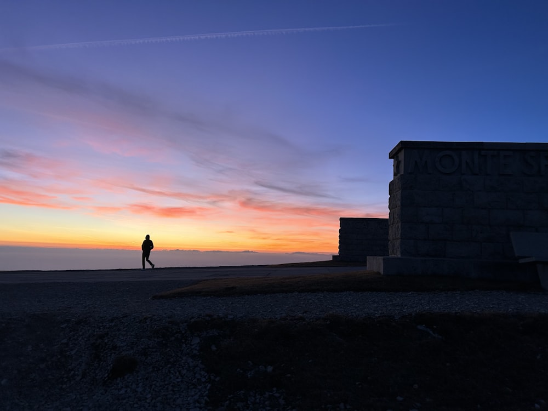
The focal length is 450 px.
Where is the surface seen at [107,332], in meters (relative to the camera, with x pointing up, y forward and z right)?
(-2.75, 9.64, -3.60)

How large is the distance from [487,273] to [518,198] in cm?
276

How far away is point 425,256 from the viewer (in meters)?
15.0

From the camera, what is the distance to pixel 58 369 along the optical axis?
8.77 meters

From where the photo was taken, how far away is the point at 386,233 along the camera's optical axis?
1194 inches

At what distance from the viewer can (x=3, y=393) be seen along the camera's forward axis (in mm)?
8180

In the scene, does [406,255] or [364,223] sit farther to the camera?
[364,223]

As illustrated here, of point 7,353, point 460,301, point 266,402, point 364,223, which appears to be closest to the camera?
point 266,402

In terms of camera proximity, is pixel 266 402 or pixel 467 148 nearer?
pixel 266 402

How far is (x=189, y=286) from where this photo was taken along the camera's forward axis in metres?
15.5

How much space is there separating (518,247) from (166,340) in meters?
11.0

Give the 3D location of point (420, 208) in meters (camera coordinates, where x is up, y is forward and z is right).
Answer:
(-0.10, 15.08, 4.92)

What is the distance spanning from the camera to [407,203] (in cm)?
1512

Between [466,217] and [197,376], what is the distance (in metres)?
10.7

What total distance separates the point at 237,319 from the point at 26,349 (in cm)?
439

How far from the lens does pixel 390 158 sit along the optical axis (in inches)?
673

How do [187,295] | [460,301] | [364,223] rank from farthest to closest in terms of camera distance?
1. [364,223]
2. [187,295]
3. [460,301]

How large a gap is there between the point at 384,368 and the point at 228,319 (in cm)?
346

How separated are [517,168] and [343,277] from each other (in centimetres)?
694

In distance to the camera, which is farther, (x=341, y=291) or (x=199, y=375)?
(x=341, y=291)

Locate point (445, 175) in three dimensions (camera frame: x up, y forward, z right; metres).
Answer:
(1.02, 15.24, 5.86)

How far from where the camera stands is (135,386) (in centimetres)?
809

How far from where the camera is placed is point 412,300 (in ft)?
37.2
